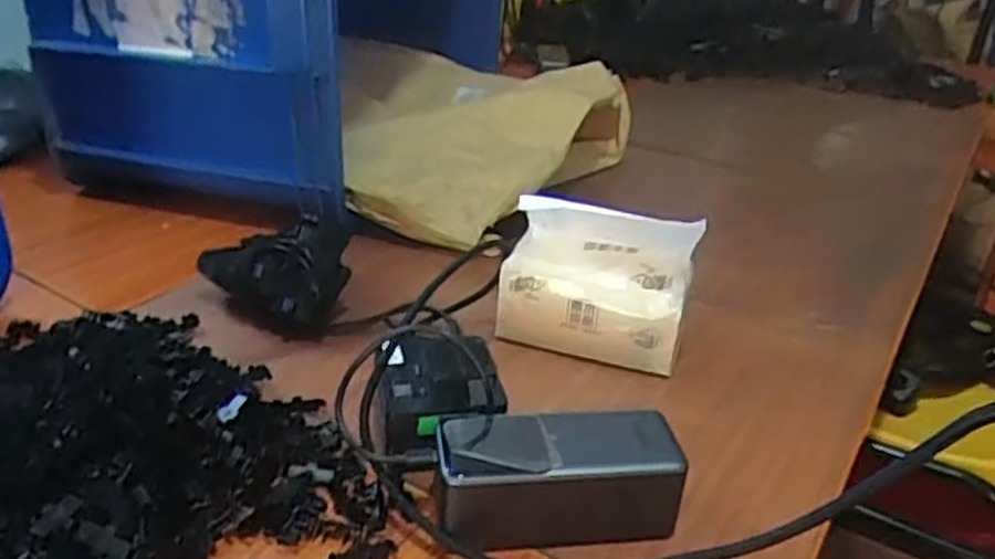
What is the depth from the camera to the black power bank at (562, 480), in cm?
43.3
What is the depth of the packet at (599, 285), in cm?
57.5
